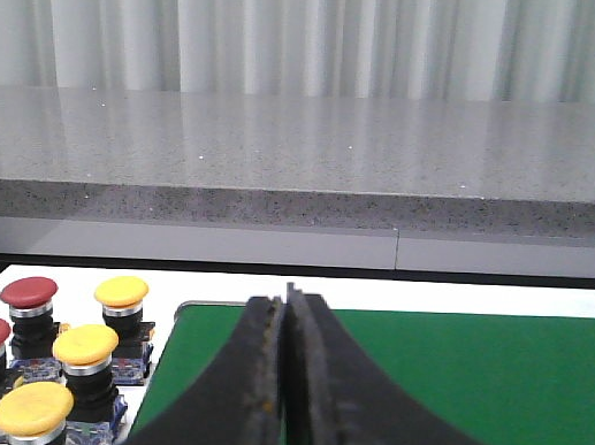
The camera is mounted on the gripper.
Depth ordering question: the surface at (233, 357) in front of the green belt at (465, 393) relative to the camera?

Yes

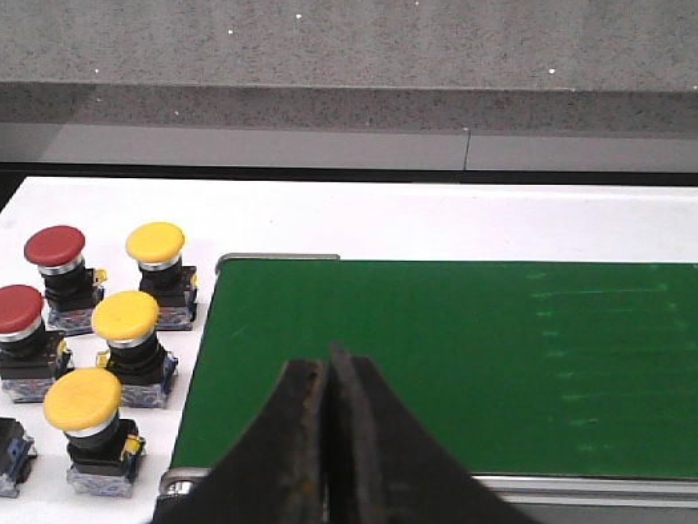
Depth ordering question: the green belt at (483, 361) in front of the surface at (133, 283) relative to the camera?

Yes

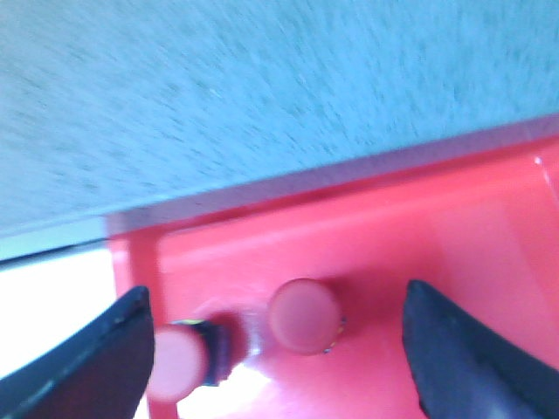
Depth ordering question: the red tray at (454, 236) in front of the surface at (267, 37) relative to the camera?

No

